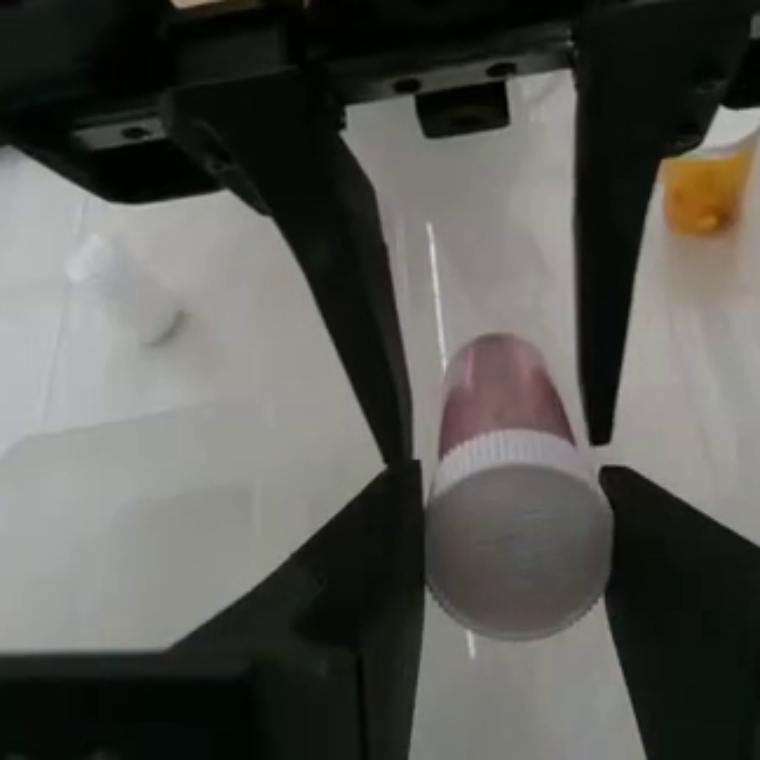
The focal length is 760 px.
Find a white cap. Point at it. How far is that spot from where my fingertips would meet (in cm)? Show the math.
Where the fingertips would meet: pixel (516, 496), depth: about 11.0 cm
White cap: pixel (519, 521), depth: about 9.0 cm
Ahead = object depth - fingertip depth = 9.0 - 11.0 = -2.0 cm
Right of the fingertips: about -0.1 cm
Down from the fingertips: about 0.0 cm
Distance = sqrt(ahead^2 + right^2 + down^2) = sqrt((-2.0)^2 + (-0.1)^2 + 0.0^2) = 2.0 cm
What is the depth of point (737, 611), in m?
0.066
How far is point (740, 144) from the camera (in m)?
0.320
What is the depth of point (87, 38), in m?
0.134
